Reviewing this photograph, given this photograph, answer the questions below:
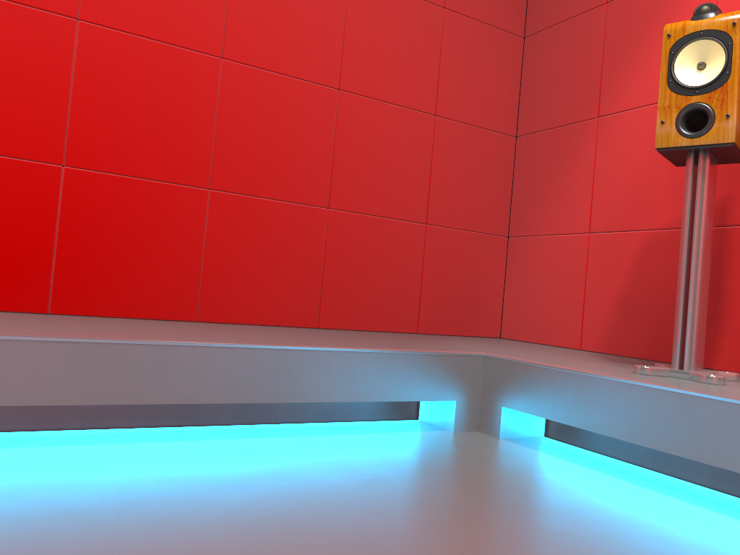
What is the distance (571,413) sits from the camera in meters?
1.74

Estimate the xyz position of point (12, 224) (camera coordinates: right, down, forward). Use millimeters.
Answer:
(-1160, -172, 2081)

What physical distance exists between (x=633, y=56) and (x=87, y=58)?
2.09m

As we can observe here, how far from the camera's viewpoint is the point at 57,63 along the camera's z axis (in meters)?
2.14

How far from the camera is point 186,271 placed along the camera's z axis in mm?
2370

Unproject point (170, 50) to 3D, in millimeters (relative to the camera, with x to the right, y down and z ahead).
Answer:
(-724, -821, 2323)

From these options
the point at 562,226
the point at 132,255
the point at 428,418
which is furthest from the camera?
the point at 562,226

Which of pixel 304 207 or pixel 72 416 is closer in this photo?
pixel 72 416

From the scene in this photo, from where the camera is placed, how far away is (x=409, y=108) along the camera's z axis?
2858 mm

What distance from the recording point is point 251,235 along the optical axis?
249cm

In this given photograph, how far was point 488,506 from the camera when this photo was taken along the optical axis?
1300 millimetres

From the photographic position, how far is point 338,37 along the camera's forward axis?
267cm

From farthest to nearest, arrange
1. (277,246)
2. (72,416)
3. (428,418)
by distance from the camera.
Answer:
1. (277,246)
2. (428,418)
3. (72,416)

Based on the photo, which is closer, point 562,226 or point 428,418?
point 428,418

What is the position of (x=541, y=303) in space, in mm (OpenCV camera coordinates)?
(787, 118, 2937)

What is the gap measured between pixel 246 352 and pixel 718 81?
4.79 ft

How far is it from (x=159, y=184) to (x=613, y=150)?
1.82m

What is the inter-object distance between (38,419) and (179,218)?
956 millimetres

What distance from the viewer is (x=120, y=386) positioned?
150 centimetres

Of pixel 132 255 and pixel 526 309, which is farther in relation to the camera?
pixel 526 309

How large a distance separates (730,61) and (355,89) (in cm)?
145

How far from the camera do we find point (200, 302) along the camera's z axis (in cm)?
240

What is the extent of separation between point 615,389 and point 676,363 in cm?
29
